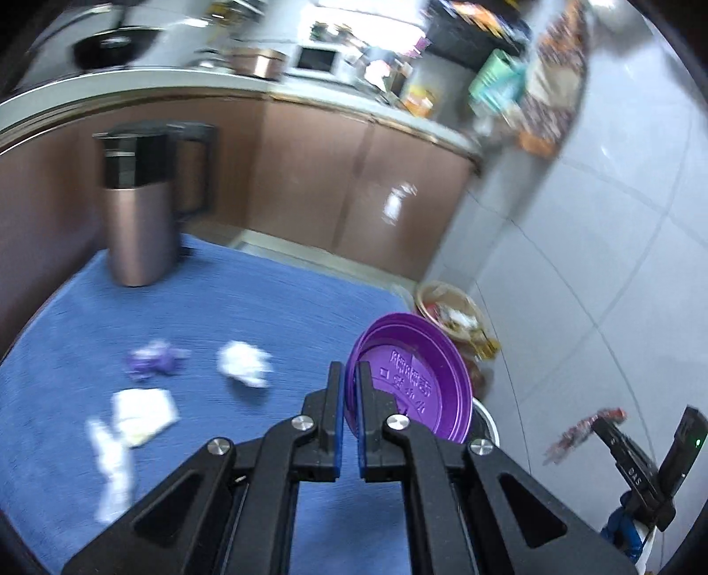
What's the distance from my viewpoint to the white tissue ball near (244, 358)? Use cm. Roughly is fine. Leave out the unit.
27
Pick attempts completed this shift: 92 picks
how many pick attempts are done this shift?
92 picks have been completed this shift.
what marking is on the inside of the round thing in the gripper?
Raised lettering
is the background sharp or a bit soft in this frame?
A bit soft
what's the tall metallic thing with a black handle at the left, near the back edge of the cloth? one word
Kettle
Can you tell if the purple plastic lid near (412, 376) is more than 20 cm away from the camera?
Nope
